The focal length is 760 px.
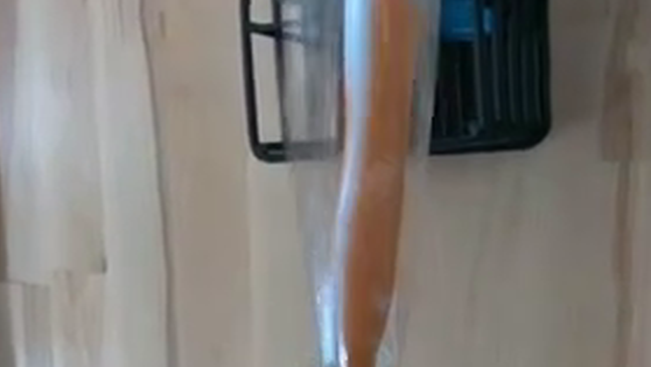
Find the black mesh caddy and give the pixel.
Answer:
(486, 29)

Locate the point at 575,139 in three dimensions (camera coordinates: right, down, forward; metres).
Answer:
(0.094, -0.016, 0.299)

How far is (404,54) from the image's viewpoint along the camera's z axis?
0.105 meters

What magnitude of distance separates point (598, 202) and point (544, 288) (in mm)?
39

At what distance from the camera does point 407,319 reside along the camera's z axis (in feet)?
1.071

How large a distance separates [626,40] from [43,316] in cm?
32.4

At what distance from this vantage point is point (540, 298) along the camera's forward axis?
1.004 ft

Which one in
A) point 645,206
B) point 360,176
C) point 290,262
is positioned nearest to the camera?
point 360,176

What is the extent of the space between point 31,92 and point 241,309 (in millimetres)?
170

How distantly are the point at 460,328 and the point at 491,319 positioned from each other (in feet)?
0.044

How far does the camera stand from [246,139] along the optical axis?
0.357 metres

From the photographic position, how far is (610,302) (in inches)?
11.64

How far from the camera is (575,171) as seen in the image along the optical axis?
300 millimetres

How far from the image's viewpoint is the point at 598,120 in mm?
296

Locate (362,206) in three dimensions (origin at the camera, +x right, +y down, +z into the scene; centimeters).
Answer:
(0.5, 0.3, 10.2)

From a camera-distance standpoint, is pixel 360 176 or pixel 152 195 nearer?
pixel 360 176

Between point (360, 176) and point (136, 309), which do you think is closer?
point (360, 176)

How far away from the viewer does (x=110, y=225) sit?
393 millimetres
